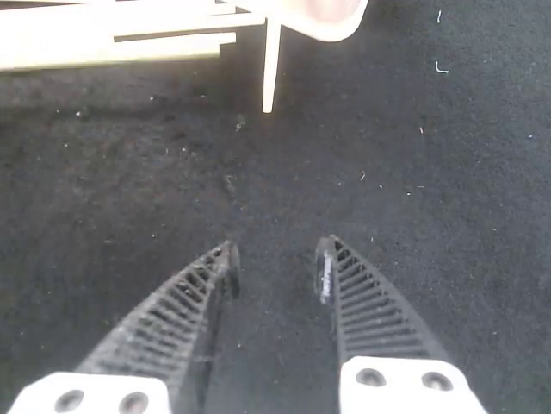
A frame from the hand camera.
> what depth is point (473, 84) at
I need it in cm. Digits only.
12.1
> How far does point (55, 311) lie from the point of view of this shot? I need it in cm. Digits only.
8.7
> the camera and point (463, 265) more than 20 centimetres apart?
no
> Tell me how far into the scene point (188, 112) sits, measured from the camera. I need it in cm. Digits only.
10.5
> Could you tell me how far apart point (248, 65) and point (143, 214) really are? I need it in cm. Digits only.
5.1
> How far off is point (55, 311) from point (473, 84)? I need it in cm. Digits only.
13.0
> Does point (180, 158) lie beyond 20 centimetres of the camera?
no
> How far away from the viewer does point (248, 65) sit? I need it in cm. Digits only.
11.1
